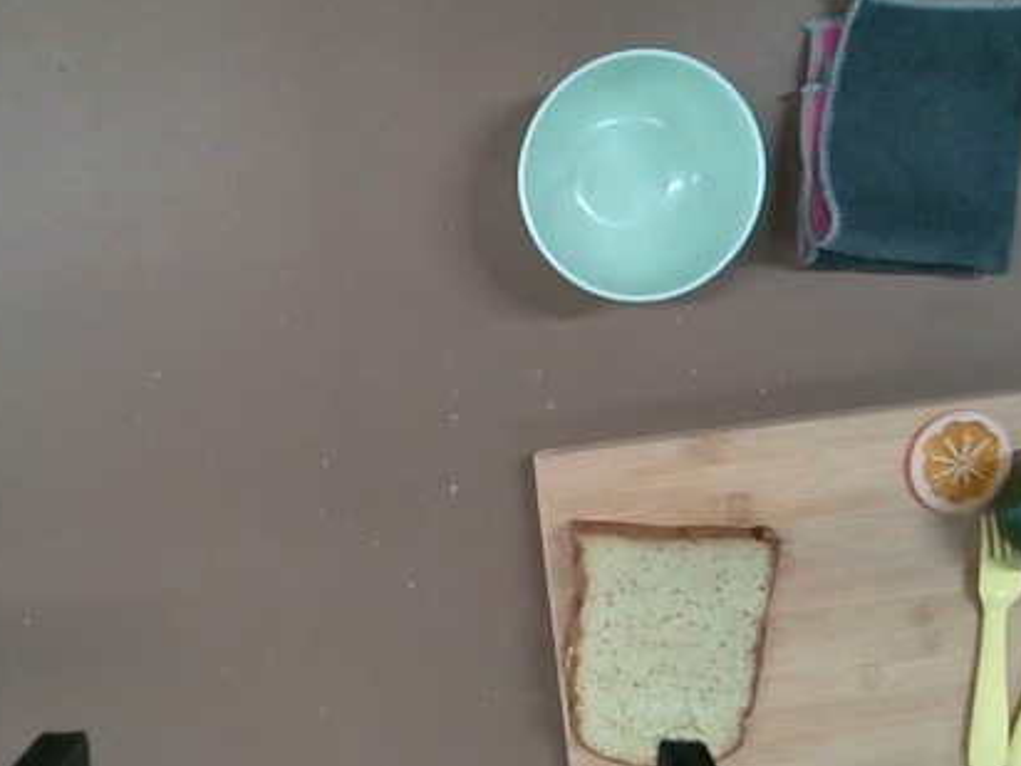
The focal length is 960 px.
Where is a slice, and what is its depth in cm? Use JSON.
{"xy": [672, 596], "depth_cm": 52.9}
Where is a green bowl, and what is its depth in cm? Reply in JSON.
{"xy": [640, 179], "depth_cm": 50.4}
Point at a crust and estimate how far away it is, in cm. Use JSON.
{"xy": [628, 531], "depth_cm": 52.8}
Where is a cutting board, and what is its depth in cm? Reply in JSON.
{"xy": [871, 645], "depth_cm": 55.2}
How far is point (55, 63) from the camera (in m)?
0.509
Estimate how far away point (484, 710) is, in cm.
57.8
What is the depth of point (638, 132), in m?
0.495
